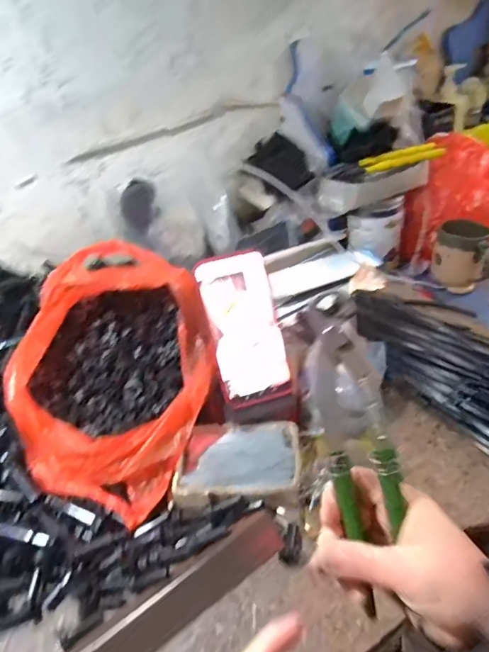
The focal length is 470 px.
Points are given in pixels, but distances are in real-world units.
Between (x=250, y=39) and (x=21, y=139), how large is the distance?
1.321ft

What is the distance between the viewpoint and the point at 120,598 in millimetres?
431

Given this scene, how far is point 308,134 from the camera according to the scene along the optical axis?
0.837m

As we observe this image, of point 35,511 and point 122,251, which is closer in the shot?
point 35,511

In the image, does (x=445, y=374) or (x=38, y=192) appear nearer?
(x=445, y=374)

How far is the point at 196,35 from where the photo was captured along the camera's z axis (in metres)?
0.714

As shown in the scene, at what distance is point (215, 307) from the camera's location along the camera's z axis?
1.676 ft

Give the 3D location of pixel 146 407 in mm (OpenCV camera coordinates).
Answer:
(-107, 88, 514)

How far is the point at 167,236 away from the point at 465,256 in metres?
0.488

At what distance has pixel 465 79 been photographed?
96.4cm

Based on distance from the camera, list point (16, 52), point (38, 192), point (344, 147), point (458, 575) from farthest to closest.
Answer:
point (344, 147)
point (38, 192)
point (16, 52)
point (458, 575)

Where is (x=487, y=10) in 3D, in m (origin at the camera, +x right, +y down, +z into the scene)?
(0.495, -0.642, 0.961)

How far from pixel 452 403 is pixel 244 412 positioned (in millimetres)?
232

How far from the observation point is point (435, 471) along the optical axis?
49.2 cm

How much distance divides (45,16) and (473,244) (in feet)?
2.296

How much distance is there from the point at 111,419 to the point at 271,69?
0.662 metres

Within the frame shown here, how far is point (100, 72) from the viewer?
66.3 centimetres

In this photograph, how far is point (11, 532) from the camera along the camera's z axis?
1.480ft

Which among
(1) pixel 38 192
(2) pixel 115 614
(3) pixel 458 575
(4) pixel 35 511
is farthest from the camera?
(1) pixel 38 192

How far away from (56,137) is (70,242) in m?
0.159

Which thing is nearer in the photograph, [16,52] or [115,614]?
[115,614]

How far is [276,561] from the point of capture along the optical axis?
43.3 cm

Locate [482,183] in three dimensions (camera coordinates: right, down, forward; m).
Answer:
(0.414, -0.247, 0.821)
